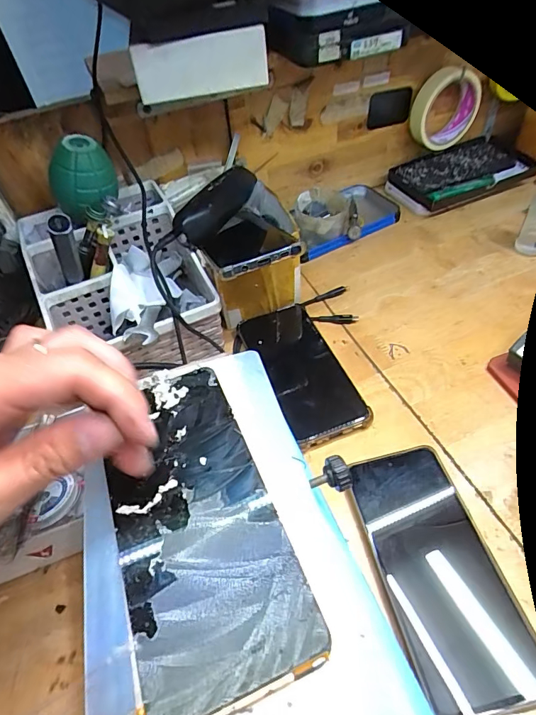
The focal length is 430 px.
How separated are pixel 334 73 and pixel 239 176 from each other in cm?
14.6

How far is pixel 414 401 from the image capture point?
0.384 m

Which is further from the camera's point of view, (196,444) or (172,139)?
(172,139)

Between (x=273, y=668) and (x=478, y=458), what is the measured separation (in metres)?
0.251

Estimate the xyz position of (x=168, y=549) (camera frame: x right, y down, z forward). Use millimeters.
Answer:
(-44, 85, 190)

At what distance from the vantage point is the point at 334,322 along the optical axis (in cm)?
45.8

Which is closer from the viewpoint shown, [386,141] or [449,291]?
[449,291]

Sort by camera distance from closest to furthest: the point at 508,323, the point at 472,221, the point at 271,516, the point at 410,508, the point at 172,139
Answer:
the point at 271,516 → the point at 410,508 → the point at 508,323 → the point at 172,139 → the point at 472,221

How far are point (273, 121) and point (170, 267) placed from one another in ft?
0.678

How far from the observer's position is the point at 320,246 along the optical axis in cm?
52.7

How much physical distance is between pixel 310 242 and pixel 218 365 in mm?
318

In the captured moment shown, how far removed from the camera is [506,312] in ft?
1.434

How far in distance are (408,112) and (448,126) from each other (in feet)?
0.197

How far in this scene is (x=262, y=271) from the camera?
1.389ft

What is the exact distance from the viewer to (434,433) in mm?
363

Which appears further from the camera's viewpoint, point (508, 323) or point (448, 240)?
point (448, 240)

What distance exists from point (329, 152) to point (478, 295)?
10.24 inches

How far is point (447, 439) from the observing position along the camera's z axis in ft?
1.172

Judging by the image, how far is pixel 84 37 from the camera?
0.842 m

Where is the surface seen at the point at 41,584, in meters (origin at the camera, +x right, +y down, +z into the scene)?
(-0.166, 0.166, 0.314)

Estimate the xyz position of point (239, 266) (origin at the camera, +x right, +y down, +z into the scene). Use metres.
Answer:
(-0.024, -0.076, 0.357)

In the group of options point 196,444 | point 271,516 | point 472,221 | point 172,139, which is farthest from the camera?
point 472,221

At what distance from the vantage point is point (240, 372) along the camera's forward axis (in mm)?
256
